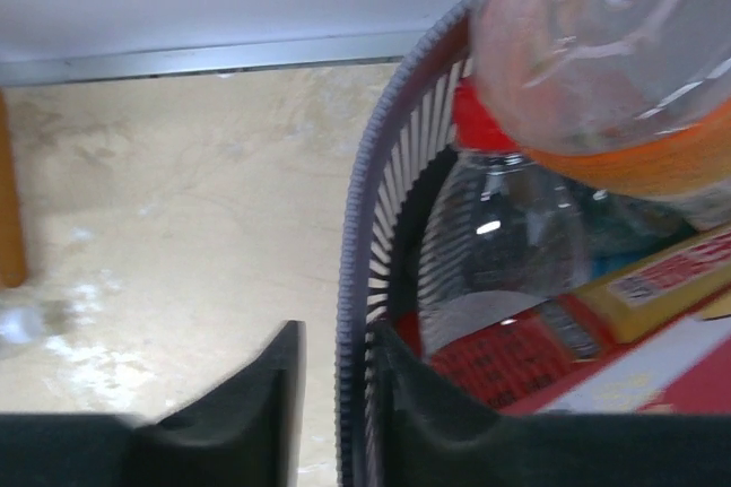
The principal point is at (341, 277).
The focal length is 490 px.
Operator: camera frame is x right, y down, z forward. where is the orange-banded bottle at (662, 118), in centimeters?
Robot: (6.8, -3.4, 10.3)
